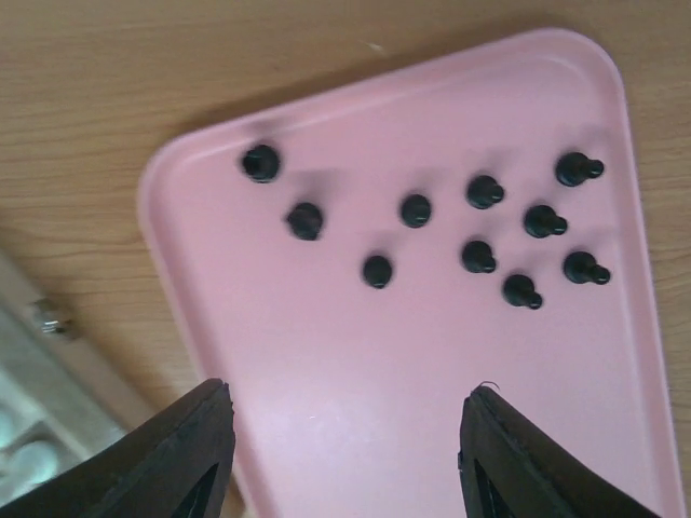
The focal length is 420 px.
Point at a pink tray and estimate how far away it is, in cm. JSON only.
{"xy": [351, 377], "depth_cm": 21.8}
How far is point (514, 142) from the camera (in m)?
0.195
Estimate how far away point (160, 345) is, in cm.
21.9
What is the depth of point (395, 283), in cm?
20.8
